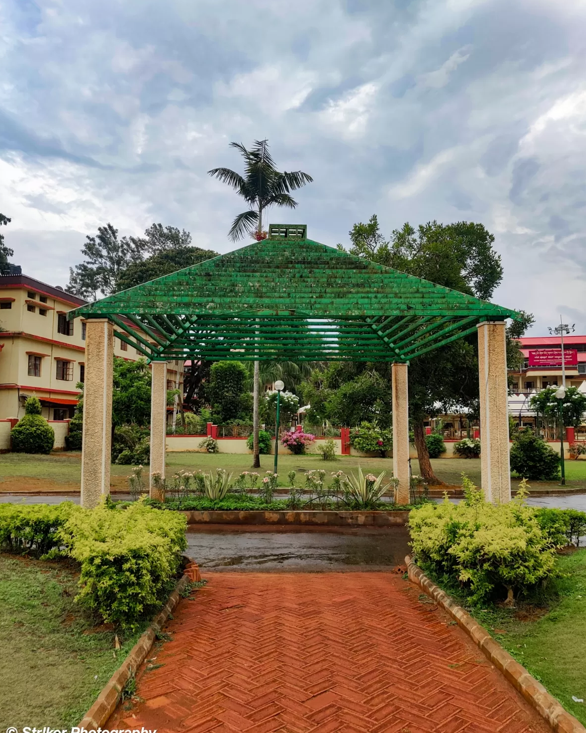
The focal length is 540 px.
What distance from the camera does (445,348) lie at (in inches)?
615

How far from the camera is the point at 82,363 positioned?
33768mm

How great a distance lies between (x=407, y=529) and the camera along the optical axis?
10.2 metres

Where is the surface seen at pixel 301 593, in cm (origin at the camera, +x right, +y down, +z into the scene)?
(10, 242, 575)

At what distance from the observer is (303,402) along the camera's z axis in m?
42.8

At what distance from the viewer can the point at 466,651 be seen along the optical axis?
13.7ft

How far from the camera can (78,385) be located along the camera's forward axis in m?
22.7

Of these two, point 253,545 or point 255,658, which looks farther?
point 253,545

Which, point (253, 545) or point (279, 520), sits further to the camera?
point (279, 520)

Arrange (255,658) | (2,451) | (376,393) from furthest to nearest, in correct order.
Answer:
(2,451) > (376,393) > (255,658)

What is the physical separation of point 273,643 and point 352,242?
15.6m

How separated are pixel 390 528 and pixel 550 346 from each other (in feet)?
187

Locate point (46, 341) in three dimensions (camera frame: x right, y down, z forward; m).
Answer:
(-13.60, -1.38, 29.87)

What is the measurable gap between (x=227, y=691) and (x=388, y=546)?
5.85 meters

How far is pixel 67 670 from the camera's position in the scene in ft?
11.7

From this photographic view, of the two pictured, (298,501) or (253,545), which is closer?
(253,545)

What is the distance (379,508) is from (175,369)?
3132cm

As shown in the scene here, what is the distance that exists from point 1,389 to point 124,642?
90.9 feet

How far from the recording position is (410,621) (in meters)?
4.87

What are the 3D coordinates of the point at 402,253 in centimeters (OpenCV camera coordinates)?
(352, -363, 1732)

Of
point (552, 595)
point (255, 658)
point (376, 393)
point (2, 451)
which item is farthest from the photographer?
point (2, 451)

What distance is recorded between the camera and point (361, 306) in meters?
7.41

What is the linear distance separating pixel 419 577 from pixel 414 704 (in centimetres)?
290
